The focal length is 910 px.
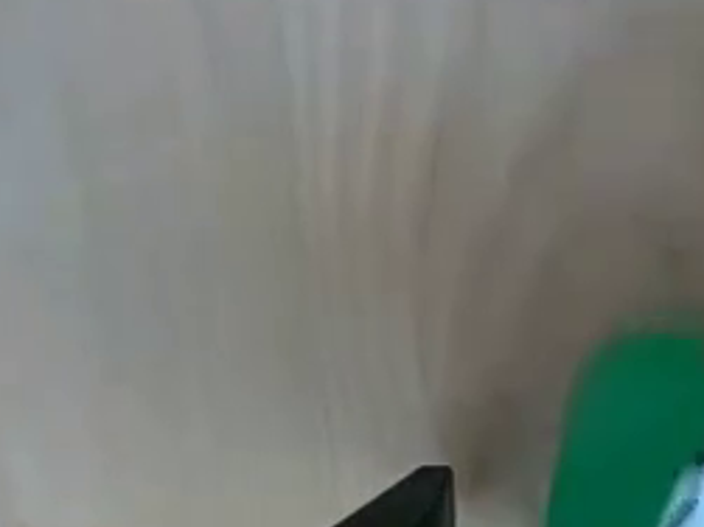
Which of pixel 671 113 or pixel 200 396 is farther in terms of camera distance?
pixel 200 396

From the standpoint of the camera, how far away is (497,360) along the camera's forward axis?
10.0 cm

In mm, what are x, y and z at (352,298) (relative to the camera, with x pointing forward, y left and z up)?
(103, 0, -4)

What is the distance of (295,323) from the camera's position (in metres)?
0.107

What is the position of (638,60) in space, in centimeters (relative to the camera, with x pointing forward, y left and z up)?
(8.4, -2.7, 1.9)

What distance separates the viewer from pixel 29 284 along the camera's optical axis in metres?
0.116

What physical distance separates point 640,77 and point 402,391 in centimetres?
4.4

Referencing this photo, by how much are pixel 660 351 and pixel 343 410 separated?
3.8 cm

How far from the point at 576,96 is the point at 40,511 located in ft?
0.298

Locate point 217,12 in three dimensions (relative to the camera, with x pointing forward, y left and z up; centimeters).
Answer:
(9.6, 1.2, 2.4)

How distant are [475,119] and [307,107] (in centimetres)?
1.7

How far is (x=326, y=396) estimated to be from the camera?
10.9cm

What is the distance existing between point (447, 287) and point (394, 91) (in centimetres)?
2.1

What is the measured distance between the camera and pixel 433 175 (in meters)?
0.095

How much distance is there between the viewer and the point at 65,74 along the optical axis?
0.104 m

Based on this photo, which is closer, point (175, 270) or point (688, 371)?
point (688, 371)

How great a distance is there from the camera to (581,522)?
9.4cm

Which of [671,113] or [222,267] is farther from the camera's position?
[222,267]

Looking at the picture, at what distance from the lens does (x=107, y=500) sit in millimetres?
126

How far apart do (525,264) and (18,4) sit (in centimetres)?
5.8

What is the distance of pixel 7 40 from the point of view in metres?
0.105
